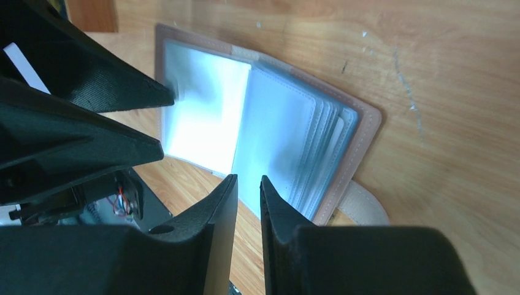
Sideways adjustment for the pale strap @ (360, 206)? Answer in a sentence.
The TCP must translate sideways to align with the pale strap @ (360, 206), by 62mm right.
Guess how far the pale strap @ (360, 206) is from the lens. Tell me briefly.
The pale strap @ (360, 206) lies at roughly 144mm from the camera.
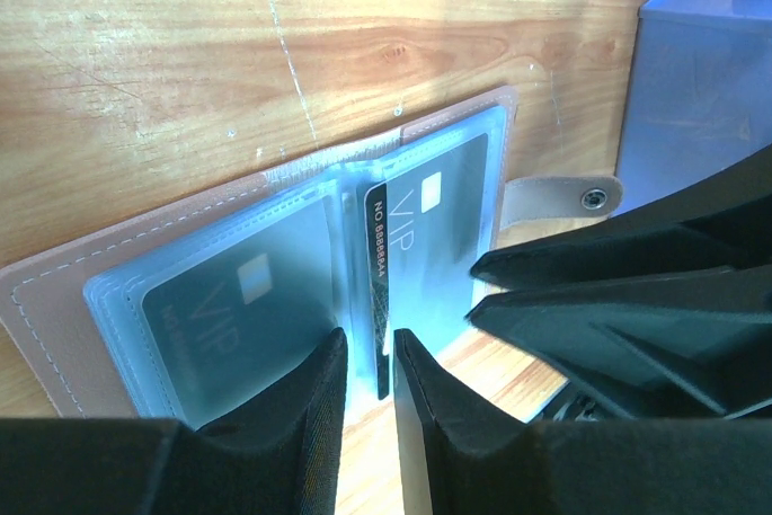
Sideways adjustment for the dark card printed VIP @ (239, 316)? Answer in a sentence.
The TCP must translate sideways to align with the dark card printed VIP @ (239, 316), by 30mm left.
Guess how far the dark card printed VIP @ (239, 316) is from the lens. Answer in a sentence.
The dark card printed VIP @ (239, 316) lies at roughly 115mm from the camera.
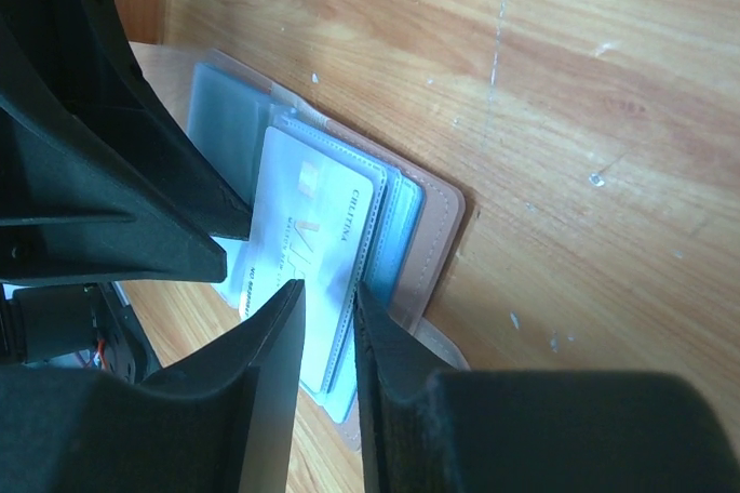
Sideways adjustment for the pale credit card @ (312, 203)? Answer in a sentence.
The TCP must translate sideways to align with the pale credit card @ (312, 203), by 5mm left.
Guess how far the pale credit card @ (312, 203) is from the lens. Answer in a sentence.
The pale credit card @ (312, 203) lies at roughly 159mm from the camera.
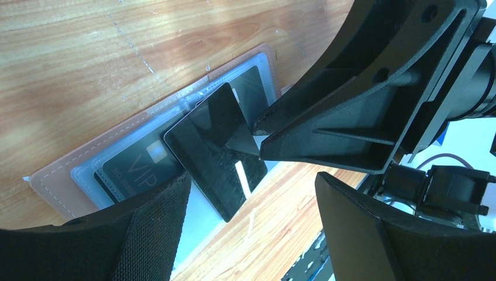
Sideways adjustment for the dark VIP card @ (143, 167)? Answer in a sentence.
The TCP must translate sideways to align with the dark VIP card @ (143, 167), by 59mm left.
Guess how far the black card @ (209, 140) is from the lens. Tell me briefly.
The black card @ (209, 140) lies at roughly 162mm from the camera.
